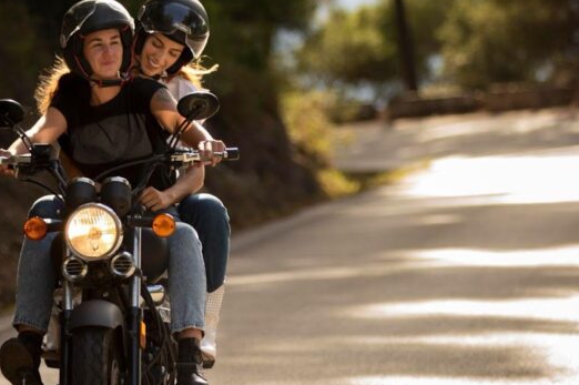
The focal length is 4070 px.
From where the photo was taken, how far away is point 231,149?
15493 millimetres

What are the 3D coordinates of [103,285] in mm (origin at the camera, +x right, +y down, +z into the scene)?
(-682, 342, 14938)

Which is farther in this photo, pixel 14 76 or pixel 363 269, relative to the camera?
pixel 14 76

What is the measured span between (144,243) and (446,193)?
41538 mm

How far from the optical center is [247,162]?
57034 millimetres

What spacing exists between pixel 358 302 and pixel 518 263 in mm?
5124

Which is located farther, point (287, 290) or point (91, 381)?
point (287, 290)

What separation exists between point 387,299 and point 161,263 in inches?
556

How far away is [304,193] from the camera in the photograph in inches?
2345

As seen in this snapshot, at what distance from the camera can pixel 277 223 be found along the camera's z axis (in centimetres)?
4841

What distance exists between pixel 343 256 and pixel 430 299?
325 inches

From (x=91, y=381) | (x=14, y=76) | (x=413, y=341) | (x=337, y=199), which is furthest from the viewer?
(x=337, y=199)

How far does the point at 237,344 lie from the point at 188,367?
899cm

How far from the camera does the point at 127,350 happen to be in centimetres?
1492

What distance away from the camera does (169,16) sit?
53.7 feet

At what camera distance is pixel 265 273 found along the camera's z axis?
34.7m

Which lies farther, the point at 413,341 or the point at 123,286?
the point at 413,341

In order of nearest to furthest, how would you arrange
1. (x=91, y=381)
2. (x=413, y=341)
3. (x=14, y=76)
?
(x=91, y=381) → (x=413, y=341) → (x=14, y=76)

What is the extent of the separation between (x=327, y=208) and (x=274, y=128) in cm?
751

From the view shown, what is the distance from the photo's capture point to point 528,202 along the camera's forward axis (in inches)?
1968

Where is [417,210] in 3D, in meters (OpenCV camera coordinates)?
(1.58, 0.22, 50.26)

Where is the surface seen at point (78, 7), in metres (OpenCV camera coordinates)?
(-0.83, -0.72, 15.90)

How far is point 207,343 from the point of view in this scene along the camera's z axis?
634 inches
